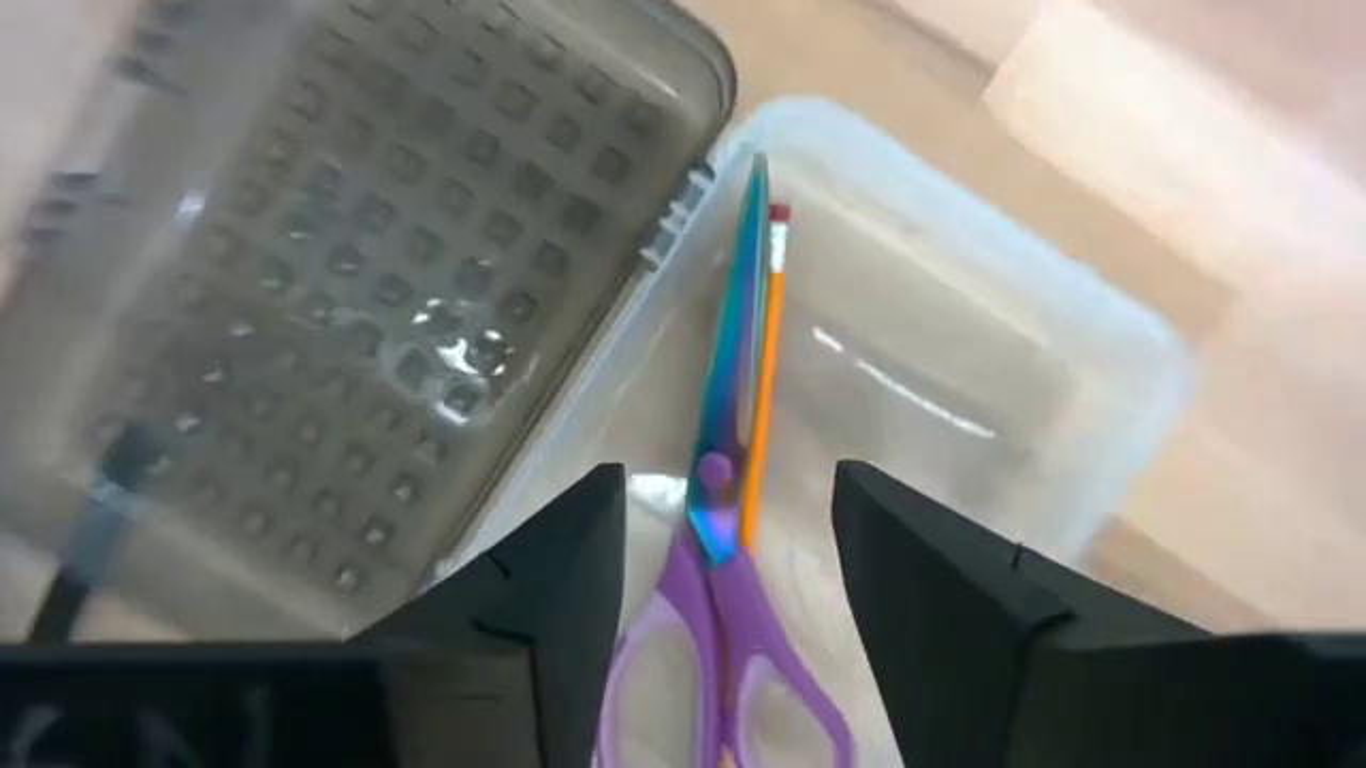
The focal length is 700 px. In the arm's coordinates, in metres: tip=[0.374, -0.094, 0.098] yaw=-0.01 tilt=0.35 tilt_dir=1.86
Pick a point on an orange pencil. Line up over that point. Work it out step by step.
Orange pencil: pixel (780, 214)
Going straight down, the gripper lands at: (750, 438)
Gap right in the image ≈ 0.009 m
Gap up in the image ≈ 0.067 m
Image right, in the arm's axes = (cos(yaw), sin(yaw)) = (cos(-0.01), sin(-0.01)) = (1.000, -0.010)
Image up, in the arm's axes = (-sin(yaw), cos(yaw)) = (0.010, 1.000)
Move = gap right · image right + gap up · image up = 0.009 · (1.000, -0.010) + 0.067 · (0.010, 1.000) = (0.010, 0.067) m
Target = tip + move = (0.374, -0.094) + (0.010, 0.067) = (0.384, -0.027) m
Length of the move = √(0.010² + 0.067²) = 0.068 m
Lined up before the move (within 0.02 m)? 0.068 ≥ 0.02, so no
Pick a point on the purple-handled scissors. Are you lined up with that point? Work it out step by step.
Purple-handled scissors: pixel (709, 598)
Going straight down, the gripper lands at: (750, 438)
Gap right in the image ≈ -0.012 m
Gap up in the image ≈ -0.047 m
Image right, in the arm's axes = (cos(yaw), sin(yaw)) = (cos(-0.01), sin(-0.01)) = (1.000, -0.010)
Image up, in the arm's axes = (-sin(yaw), cos(yaw)) = (0.010, 1.000)
Move = gap right · image right + gap up · image up = -0.012 · (1.000, -0.010) + (-0.047) · (0.010, 1.000) = (-0.012, -0.047) m
Target = tip + move = (0.374, -0.094) + (-0.012, -0.047) = (0.362, -0.141) m
Length of the move = √((-0.012)² + (-0.047)²) = 0.049 m
Lined up (within 0.02 m)? 0.049 ≥ 0.02, so no
